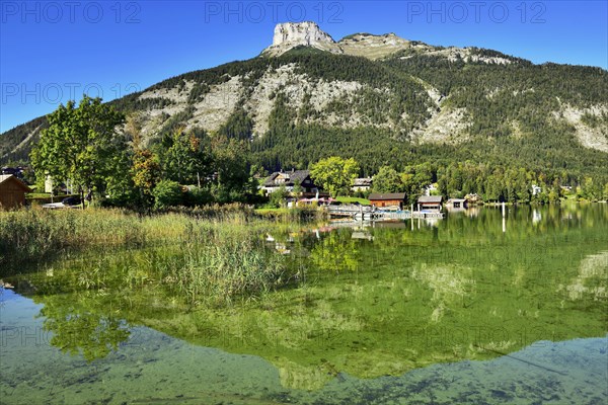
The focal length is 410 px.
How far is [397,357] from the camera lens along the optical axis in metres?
7.70

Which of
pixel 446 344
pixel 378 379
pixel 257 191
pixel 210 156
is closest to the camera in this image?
pixel 378 379

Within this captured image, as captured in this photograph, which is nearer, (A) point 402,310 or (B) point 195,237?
(A) point 402,310

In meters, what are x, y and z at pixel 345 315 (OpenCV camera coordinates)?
(1.05, 2.88, 10.42)

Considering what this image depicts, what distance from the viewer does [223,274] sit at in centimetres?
1258

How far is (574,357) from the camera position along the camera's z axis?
25.1 feet

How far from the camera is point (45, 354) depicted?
25.7ft

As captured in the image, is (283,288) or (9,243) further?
(9,243)

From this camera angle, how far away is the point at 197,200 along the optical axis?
1773 inches

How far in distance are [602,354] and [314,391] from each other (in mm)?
5735

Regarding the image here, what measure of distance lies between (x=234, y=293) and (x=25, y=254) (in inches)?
421

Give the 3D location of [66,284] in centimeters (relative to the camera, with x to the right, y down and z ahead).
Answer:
(-792, 272, 1361)

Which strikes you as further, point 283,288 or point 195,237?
point 195,237

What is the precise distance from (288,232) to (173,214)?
9127 millimetres

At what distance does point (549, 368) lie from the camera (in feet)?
23.6

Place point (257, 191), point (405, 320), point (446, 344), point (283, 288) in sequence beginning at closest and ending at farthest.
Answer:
1. point (446, 344)
2. point (405, 320)
3. point (283, 288)
4. point (257, 191)

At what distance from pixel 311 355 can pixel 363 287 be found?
6.13 metres

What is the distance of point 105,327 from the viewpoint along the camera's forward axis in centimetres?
941

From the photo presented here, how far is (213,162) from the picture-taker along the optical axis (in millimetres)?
54531

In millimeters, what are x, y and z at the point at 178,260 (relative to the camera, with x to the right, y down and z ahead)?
(-5271, 2454, 17203)

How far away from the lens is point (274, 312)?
10.6m

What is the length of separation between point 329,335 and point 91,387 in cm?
462

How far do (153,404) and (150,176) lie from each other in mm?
42676
